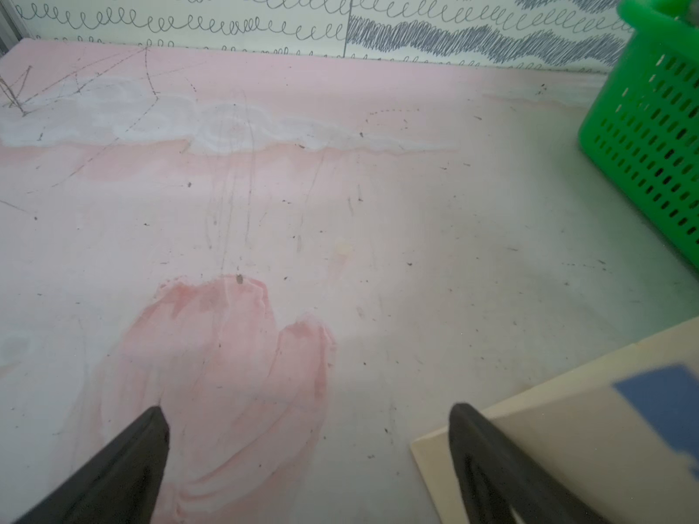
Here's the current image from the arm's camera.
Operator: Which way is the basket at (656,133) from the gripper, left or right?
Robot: Right, that's it.
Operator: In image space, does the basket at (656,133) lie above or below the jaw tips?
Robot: In the picture, the basket at (656,133) is above the jaw tips.
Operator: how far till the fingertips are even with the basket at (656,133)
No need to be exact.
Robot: About 6 inches.
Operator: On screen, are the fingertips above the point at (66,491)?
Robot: Yes.
